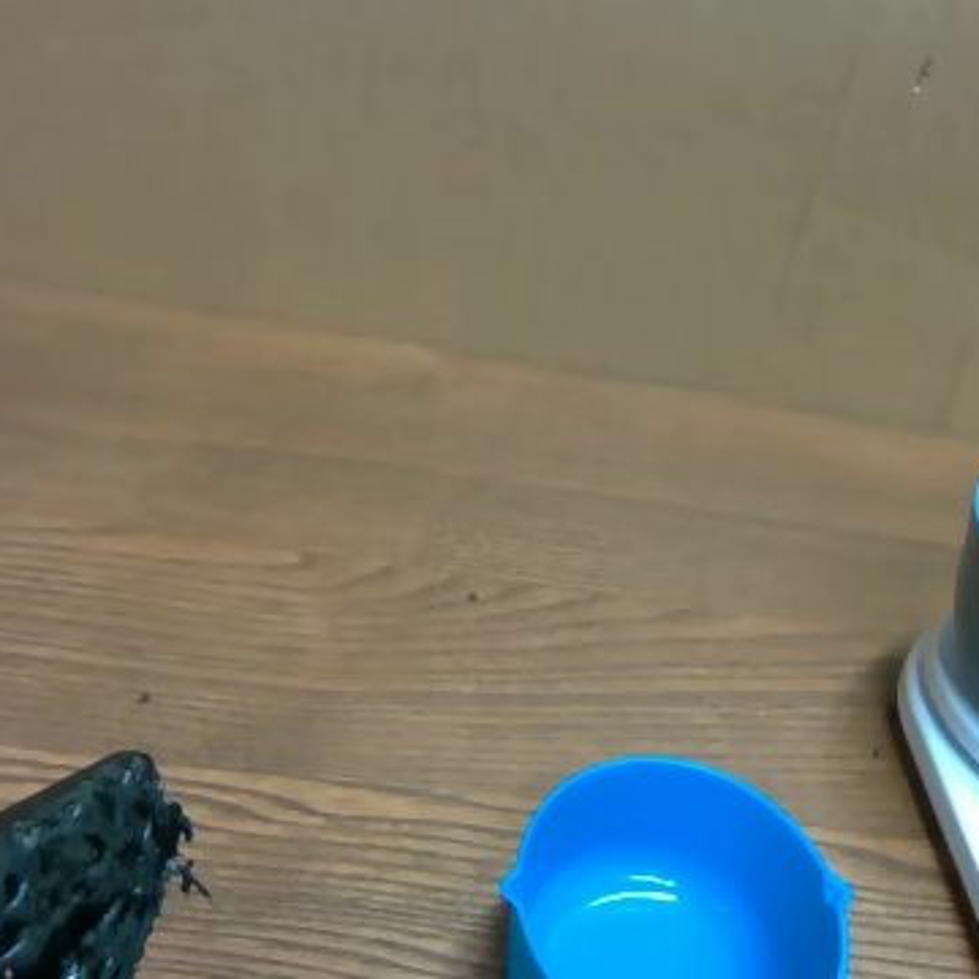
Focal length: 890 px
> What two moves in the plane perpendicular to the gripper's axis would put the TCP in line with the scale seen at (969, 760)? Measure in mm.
132 millimeters right and 156 millimeters down
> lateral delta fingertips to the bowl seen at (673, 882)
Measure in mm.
21 millimeters right
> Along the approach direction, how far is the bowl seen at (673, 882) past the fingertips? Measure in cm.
Roughly 12 centimeters
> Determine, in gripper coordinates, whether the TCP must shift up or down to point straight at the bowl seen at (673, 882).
Down
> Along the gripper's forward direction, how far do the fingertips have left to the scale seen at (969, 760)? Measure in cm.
Roughly 17 centimeters
